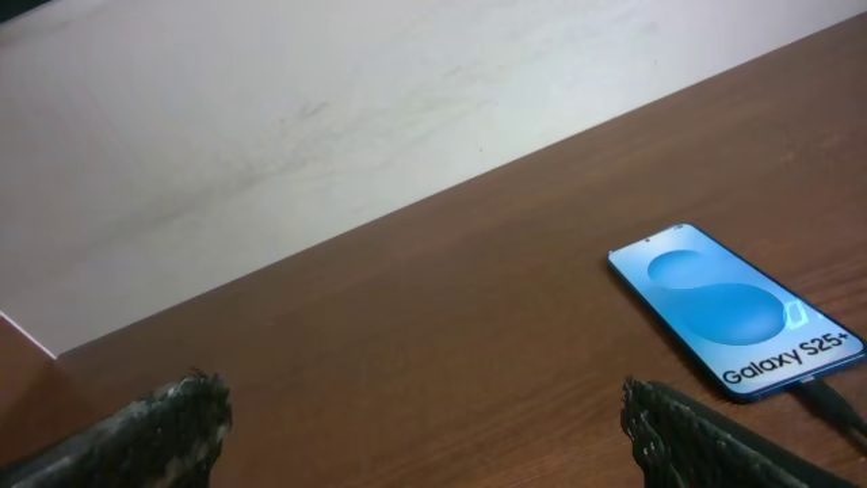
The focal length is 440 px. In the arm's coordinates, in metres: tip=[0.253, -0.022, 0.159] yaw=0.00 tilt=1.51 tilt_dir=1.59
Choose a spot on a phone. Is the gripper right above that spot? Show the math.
Phone: pixel (763, 340)
Spot straight below the gripper: below the image
Gap right in the image ≈ 0.142 m
Gap up in the image ≈ 0.128 m
Image right, in the arm's axes = (cos(yaw), sin(yaw)) = (cos(0.00), sin(0.00)) = (1.000, 0.000)
Image up, in the arm's axes = (-sin(yaw), cos(yaw)) = (0.000, 1.000)
Move = gap right × image right + gap up × image up = 0.142 × (1.000, 0.000) + 0.128 × (0.000, 1.000) = (0.142, 0.128) m
Goal = tip + move = (0.253, -0.022) + (0.142, 0.128) = (0.395, 0.106) m
Length of the move = √(0.142² + 0.128²) = 0.191 m
Lined up (within 0.02 m)? 0.191 ≥ 0.02, so no
